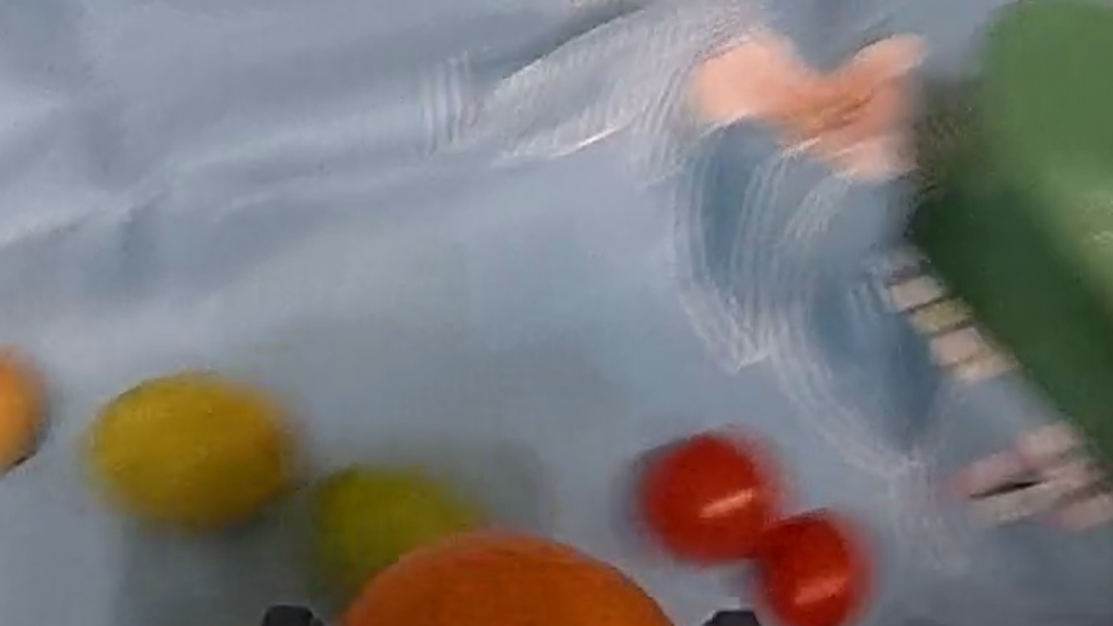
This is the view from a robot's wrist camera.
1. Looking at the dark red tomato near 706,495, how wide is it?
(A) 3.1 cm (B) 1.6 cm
(A)
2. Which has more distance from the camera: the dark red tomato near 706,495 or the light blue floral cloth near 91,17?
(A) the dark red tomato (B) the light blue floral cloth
(B)
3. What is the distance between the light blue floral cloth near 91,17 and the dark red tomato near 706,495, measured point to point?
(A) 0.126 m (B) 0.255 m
(B)
